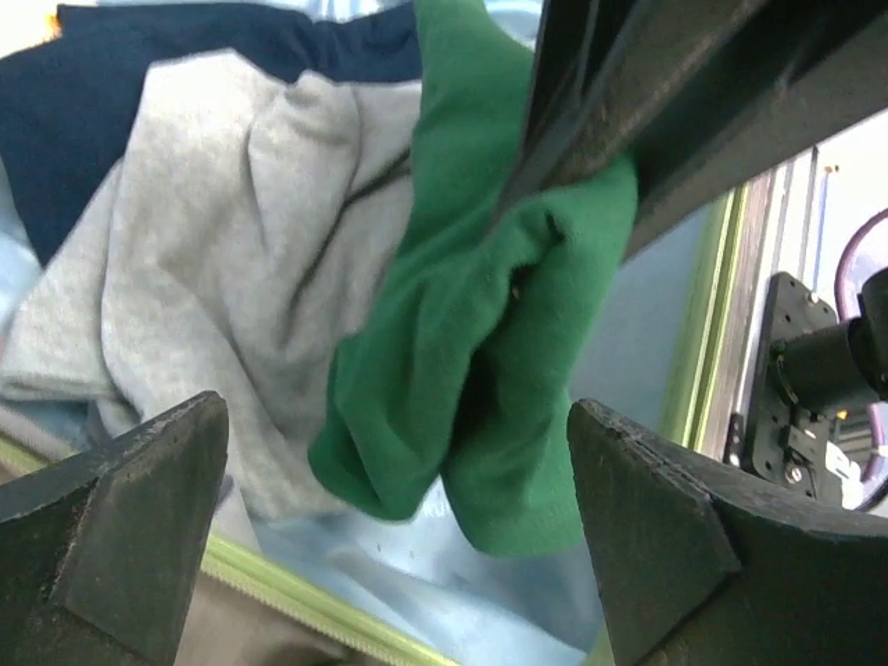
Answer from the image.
Out of the grey garment at (204, 290) and the navy garment at (61, 89), the TCP is closer to the grey garment.
Along the camera's viewing axis, the cloth at (448, 375) is 137 mm out.
Measured left/right from the fingertips, the cloth at (448, 375) sits 12 mm to the right.
